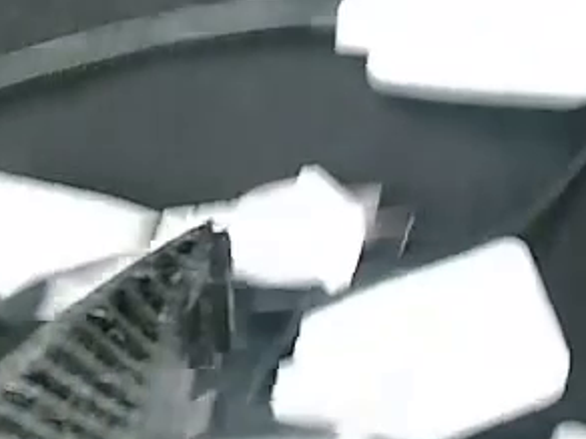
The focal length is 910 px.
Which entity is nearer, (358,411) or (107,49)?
(358,411)

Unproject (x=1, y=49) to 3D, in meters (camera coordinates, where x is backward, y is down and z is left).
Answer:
(-0.209, -0.039, 0.067)

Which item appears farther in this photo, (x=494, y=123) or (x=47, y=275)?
(x=494, y=123)

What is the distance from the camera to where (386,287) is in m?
0.184

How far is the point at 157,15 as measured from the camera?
0.679 feet

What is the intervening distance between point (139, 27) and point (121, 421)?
0.427 feet

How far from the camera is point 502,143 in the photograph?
0.201m

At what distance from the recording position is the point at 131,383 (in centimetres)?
10.1

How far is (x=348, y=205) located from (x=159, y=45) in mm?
60

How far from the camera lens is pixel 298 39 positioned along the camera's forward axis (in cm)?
20.5

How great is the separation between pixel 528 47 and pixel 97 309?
0.118 metres

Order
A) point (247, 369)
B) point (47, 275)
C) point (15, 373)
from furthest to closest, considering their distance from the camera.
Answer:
point (247, 369), point (47, 275), point (15, 373)

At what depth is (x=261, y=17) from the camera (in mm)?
206

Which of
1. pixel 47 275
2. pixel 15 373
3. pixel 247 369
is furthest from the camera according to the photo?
pixel 247 369

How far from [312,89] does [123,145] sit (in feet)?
0.146

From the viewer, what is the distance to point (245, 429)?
0.197m

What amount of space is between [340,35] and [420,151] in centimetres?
3.2

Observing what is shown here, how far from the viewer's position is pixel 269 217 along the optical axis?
0.182 m

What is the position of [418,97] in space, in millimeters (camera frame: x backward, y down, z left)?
(-203, -27, -28)

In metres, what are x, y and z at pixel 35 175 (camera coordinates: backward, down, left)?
(-0.207, -0.010, 0.058)

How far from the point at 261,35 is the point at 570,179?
0.076 metres

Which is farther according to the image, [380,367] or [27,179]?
[27,179]

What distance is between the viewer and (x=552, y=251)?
0.656 ft
